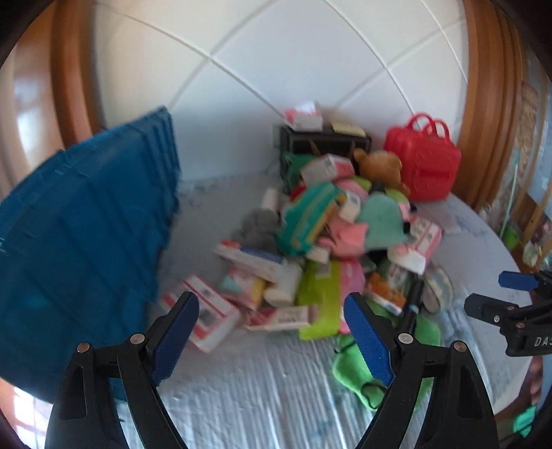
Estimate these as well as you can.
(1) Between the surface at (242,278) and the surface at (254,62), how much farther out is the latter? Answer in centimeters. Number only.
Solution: 14.2
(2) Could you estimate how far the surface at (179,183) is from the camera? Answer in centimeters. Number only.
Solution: 72.7
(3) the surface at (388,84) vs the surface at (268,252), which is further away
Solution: surface at (388,84)
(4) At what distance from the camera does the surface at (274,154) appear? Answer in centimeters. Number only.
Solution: 71.5
